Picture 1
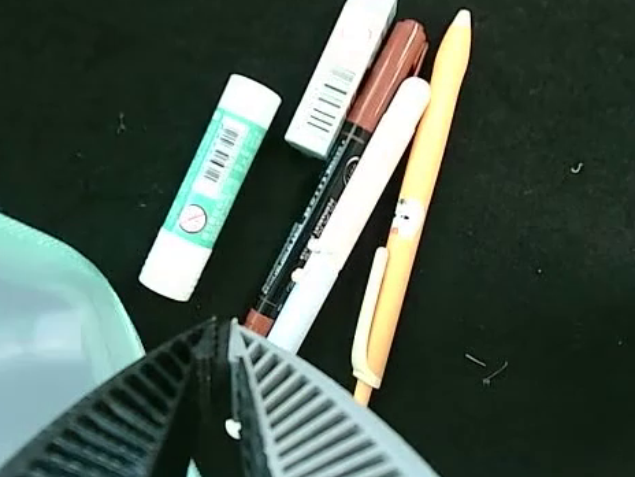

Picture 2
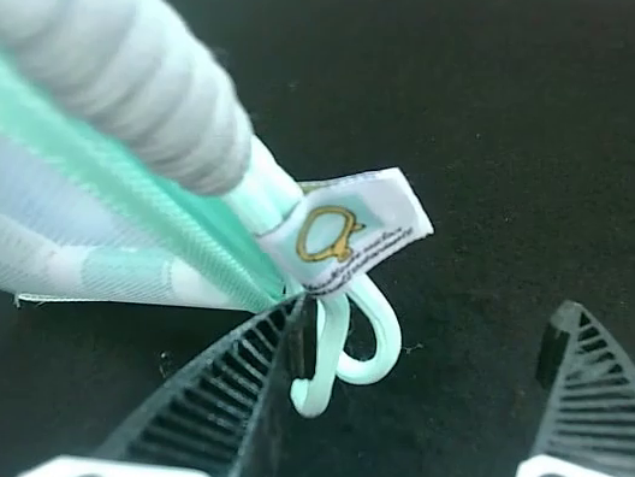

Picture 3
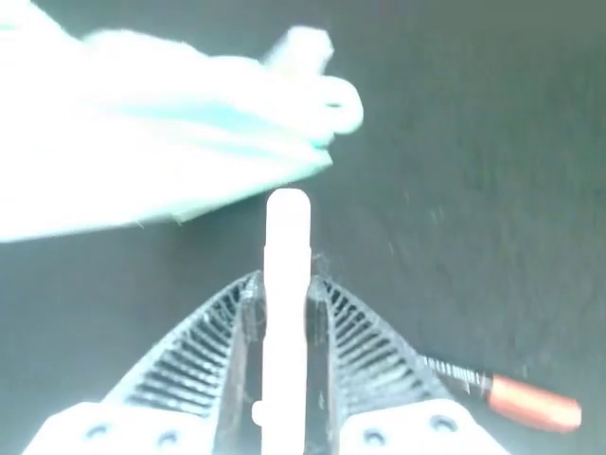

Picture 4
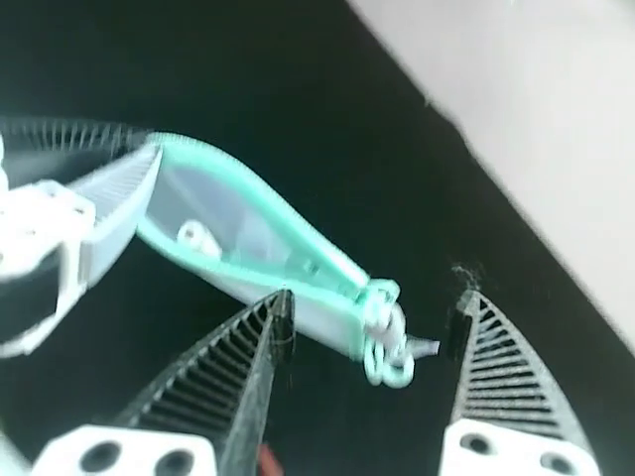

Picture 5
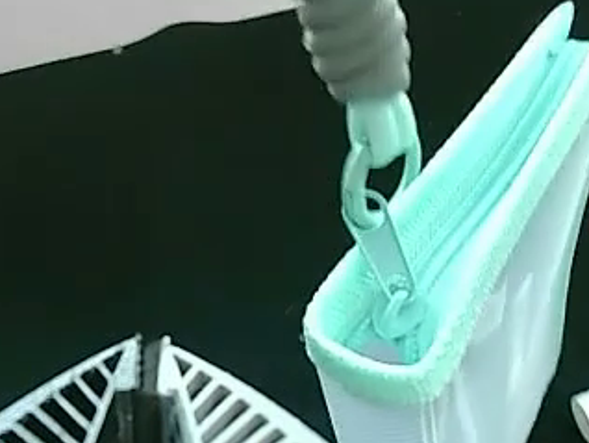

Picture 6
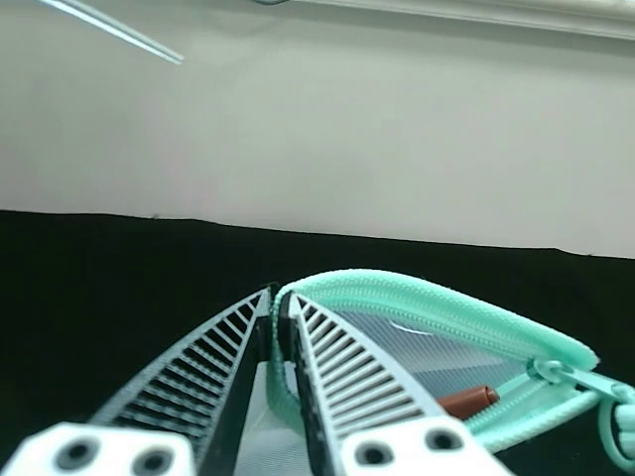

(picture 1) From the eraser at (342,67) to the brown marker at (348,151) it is 1.2 inches.
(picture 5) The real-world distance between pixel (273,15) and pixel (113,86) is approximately 4.5 inches.
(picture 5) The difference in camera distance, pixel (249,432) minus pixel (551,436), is -9.3 inches.
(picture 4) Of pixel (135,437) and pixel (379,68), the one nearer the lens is pixel (135,437).
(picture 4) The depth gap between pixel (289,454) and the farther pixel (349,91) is 6.6 inches.
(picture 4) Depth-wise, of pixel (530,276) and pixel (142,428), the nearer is pixel (142,428).
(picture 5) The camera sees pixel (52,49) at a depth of 22.4 inches.
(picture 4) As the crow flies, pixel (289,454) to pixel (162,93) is 13.7 inches.
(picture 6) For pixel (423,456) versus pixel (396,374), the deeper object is pixel (396,374).
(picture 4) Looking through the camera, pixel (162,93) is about 17.3 inches away.
